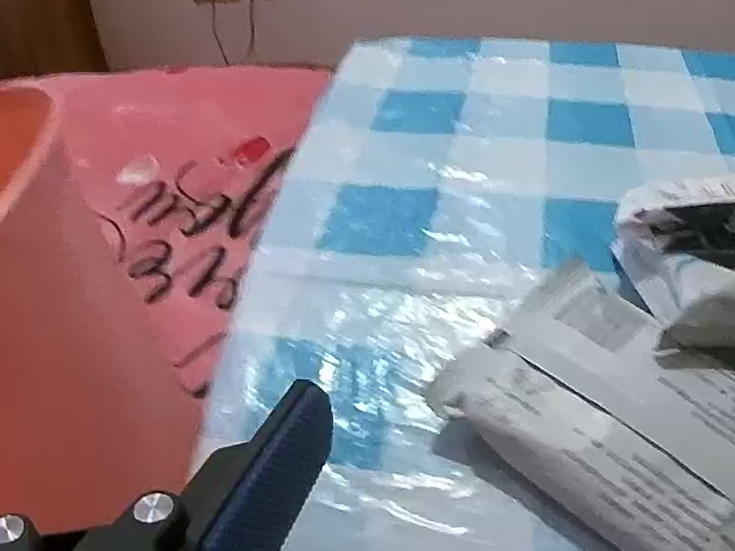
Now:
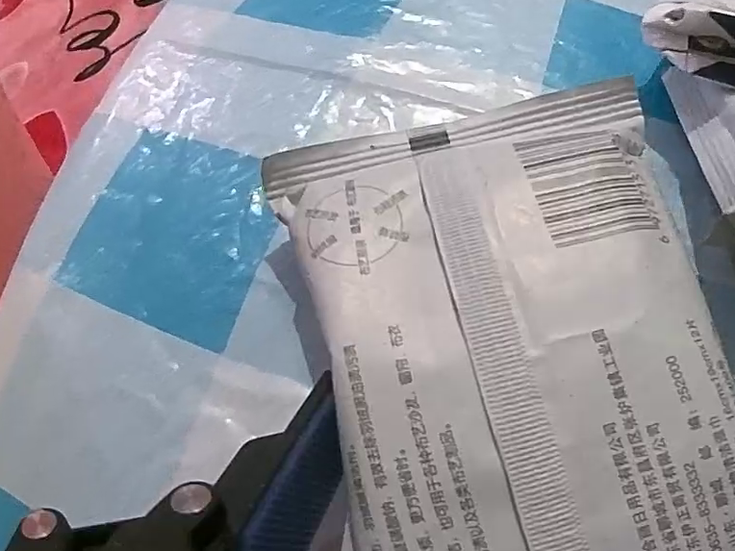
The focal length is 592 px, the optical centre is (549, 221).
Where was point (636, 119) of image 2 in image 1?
[604, 282]
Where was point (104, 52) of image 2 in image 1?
[165, 277]
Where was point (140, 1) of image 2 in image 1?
[188, 231]
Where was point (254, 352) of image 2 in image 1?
[399, 464]
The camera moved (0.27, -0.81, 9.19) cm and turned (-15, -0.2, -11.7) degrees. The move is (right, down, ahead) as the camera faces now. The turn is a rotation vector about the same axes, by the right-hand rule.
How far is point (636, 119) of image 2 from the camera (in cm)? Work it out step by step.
Same point in image 1: (604, 282)
Lens distortion: small
With the camera's turn undone = (604, 282) rotated by (15, 0.2, 11.7) degrees = (609, 137)
Disparity in x = 609 - 636 = -27 px
Pixels from centre = 609 - 549 = 60 px
Depth = (focal length · move right - pixels from centre · move ahead) / disparity = (592 · 0.27 - 60 · 9.19) / (-27) = (159.84 - 551.4) / (-27) = -391.56 / (-27) = 14.5 cm
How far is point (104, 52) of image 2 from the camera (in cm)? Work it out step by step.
Same point in image 1: (165, 277)
Lens distortion: too large to triangulate
Depth ≈ 31.0 cm
